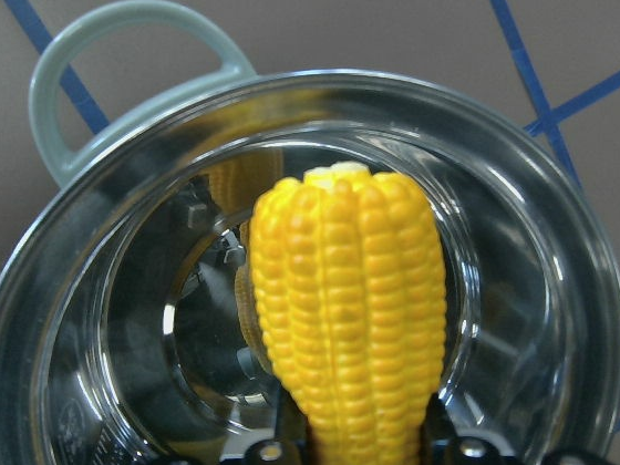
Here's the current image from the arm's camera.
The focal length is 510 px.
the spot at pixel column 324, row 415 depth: 0.126m
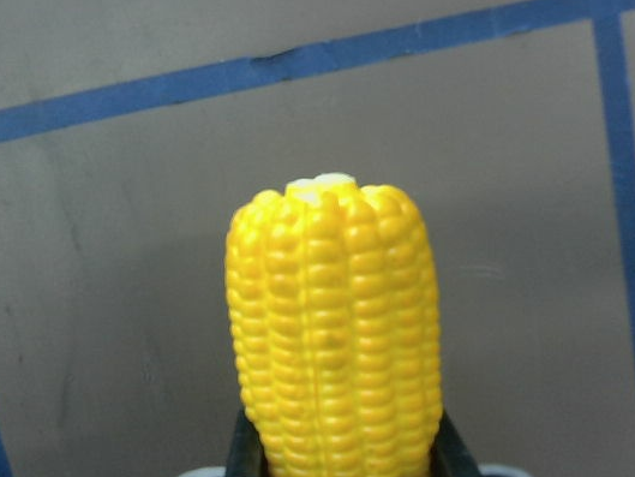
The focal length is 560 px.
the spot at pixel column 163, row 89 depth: 0.182m
